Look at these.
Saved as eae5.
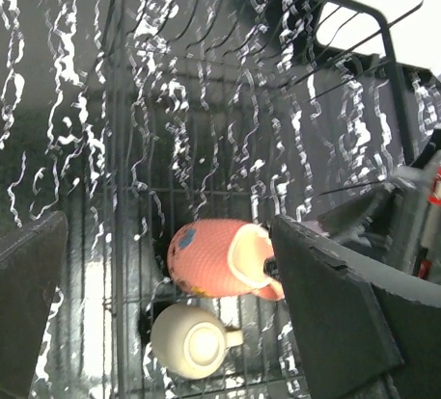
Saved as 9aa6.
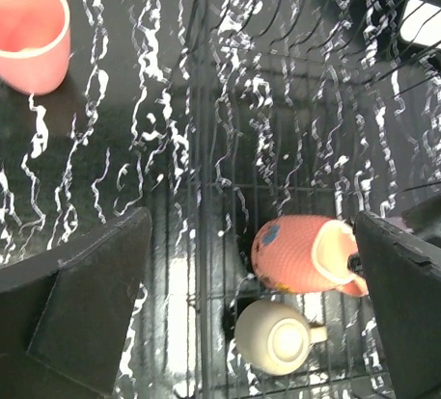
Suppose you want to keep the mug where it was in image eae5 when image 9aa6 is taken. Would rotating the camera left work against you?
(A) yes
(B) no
A

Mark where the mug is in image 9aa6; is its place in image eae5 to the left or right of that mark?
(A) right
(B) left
B

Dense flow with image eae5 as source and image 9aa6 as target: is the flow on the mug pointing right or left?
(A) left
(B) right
B

